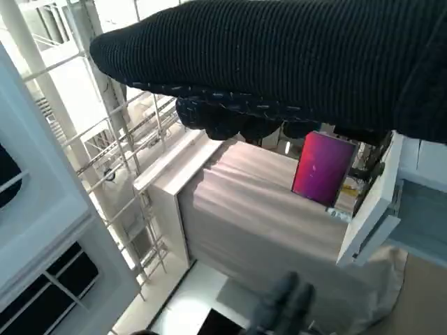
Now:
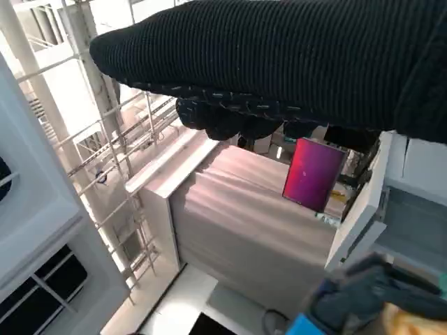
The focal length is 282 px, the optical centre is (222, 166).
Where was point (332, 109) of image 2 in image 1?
on the gripper
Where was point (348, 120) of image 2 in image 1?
on the gripper
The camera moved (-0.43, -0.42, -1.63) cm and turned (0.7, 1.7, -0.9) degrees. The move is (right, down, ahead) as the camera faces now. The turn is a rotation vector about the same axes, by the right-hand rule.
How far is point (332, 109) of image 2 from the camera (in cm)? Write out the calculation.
Same point in image 1: it moves with the camera, so can't triangulate
Estimated depth ≈ 7.1 cm
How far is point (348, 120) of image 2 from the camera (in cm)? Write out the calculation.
Same point in image 1: it moves with the camera, so can't triangulate
Estimated depth ≈ 7.0 cm
